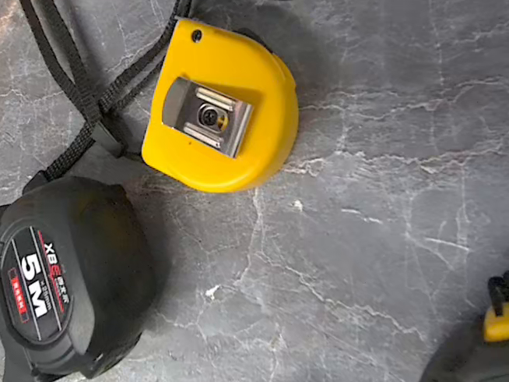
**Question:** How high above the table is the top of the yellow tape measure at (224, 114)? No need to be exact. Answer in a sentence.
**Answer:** The top of the yellow tape measure at (224, 114) is 3 centimetres above the table.

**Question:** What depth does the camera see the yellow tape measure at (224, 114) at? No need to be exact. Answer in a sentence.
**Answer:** From the viewpoint of this photo, the yellow tape measure at (224, 114) is 18 centimetres away.

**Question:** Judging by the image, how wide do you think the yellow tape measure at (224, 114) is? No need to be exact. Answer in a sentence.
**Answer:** The yellow tape measure at (224, 114) measures 6 centimetres across.

